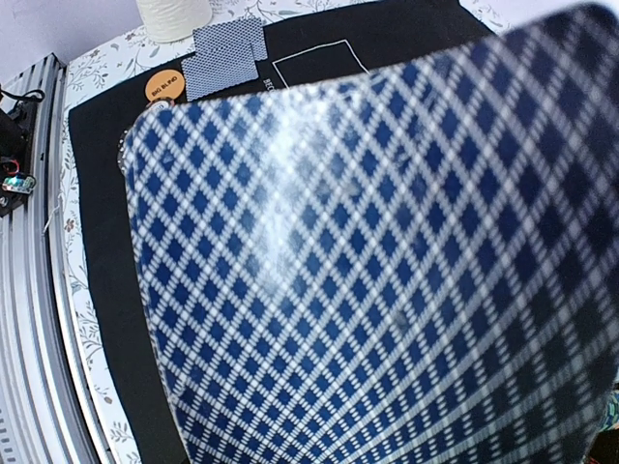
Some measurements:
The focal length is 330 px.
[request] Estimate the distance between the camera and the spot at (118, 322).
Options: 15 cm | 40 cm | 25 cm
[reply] 25 cm
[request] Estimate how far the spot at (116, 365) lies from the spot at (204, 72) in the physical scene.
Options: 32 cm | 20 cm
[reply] 32 cm
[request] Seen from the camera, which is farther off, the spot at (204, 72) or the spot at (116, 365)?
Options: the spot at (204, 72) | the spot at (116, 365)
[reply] the spot at (204, 72)
